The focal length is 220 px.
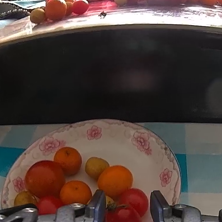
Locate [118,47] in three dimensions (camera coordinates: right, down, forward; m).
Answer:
(0.007, -0.074, 0.245)

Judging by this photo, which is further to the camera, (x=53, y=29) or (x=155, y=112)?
(x=155, y=112)

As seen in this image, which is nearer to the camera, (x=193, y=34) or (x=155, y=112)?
(x=193, y=34)

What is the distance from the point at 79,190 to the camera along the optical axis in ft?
0.634

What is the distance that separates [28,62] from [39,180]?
16.1cm

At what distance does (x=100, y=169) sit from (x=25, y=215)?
0.476 feet

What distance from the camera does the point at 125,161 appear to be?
245mm

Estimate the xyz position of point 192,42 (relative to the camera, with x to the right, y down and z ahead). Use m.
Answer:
(0.088, -0.079, 0.224)

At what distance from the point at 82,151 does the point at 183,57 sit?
6.48 inches

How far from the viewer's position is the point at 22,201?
0.183 meters

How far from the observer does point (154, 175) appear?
0.217 m

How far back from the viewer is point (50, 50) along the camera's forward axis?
26.1cm

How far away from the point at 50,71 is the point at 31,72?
30 mm

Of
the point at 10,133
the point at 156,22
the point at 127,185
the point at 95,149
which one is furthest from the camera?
the point at 10,133

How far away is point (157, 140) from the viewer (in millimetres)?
233

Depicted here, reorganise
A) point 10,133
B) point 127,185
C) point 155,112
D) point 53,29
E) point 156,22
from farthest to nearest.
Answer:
point 10,133, point 155,112, point 53,29, point 156,22, point 127,185

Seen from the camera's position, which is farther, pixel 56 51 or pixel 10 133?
pixel 10 133

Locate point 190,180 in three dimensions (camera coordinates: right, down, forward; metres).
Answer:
(0.087, 0.074, 0.220)

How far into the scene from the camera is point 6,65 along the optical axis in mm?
285

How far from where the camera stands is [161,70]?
25.5 centimetres

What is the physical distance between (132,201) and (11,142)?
0.231 m

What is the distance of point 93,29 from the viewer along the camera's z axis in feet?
0.768

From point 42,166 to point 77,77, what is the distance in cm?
12.6
